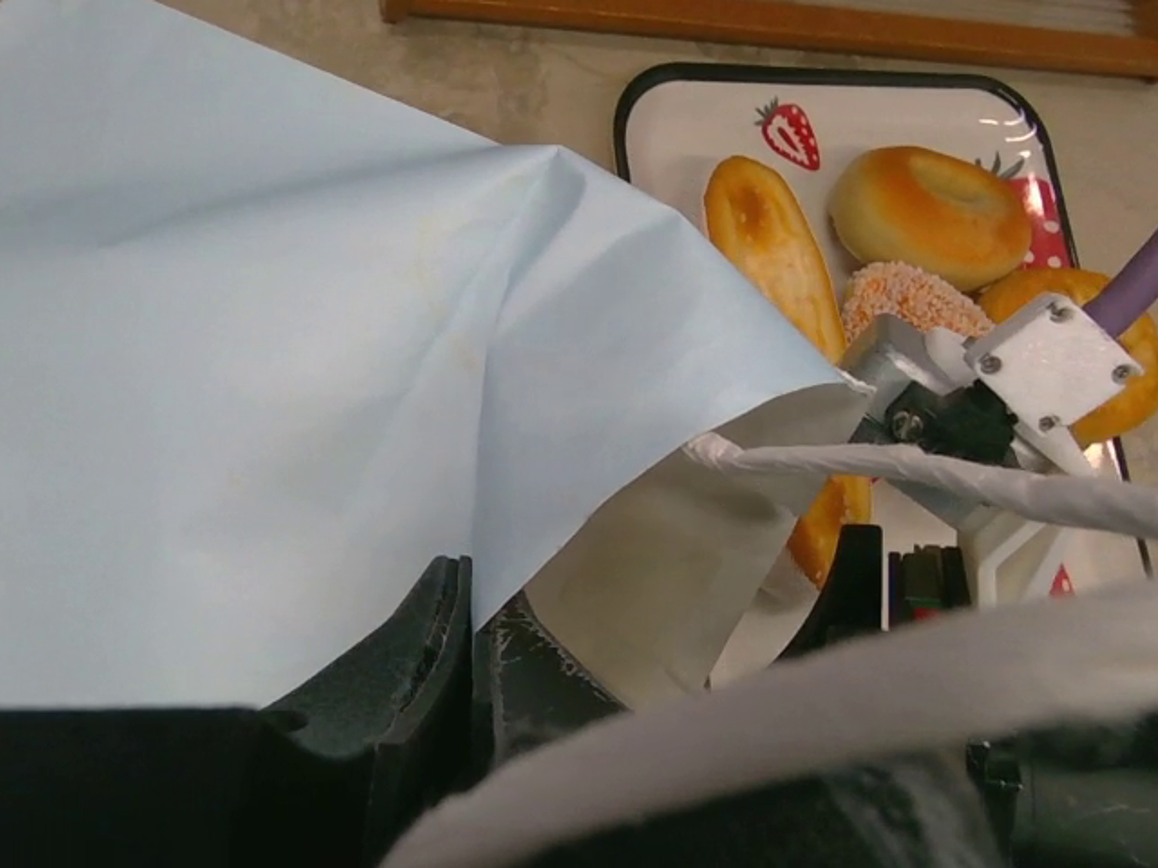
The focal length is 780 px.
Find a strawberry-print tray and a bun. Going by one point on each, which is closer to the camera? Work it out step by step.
Strawberry-print tray: pixel (800, 118), depth ≈ 41.4 cm
Bun: pixel (929, 212), depth ≈ 36.1 cm
Depths: 36.1 < 41.4
Closer to the camera: bun
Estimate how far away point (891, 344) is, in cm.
15.2
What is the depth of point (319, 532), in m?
0.228
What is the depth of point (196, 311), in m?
0.248
